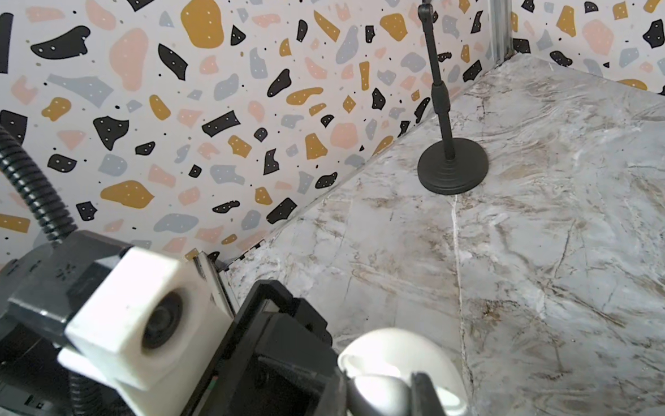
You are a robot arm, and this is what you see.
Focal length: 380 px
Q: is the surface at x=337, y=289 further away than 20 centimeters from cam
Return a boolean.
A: True
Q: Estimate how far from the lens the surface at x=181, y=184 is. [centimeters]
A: 62.6
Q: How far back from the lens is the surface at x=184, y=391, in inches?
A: 7.1
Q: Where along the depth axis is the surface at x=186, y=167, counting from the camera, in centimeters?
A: 61.6
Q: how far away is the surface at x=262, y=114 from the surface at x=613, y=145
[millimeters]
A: 551
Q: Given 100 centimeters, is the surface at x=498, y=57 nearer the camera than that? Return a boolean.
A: True
